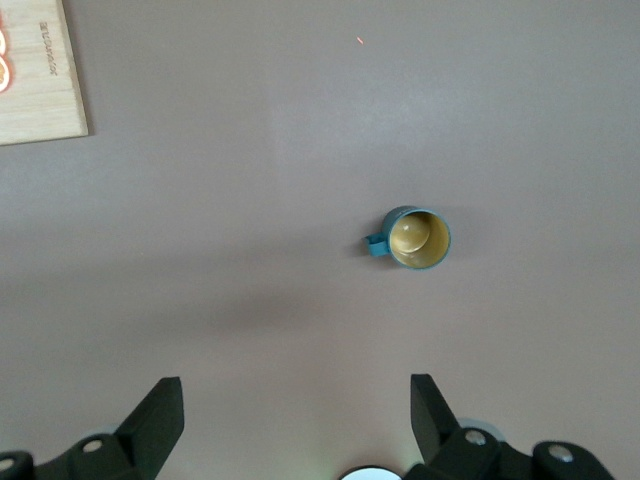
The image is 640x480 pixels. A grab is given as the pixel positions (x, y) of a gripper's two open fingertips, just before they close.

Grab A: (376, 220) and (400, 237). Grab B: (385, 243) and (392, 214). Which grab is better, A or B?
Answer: A

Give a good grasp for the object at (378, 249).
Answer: [[369, 224], [404, 251]]

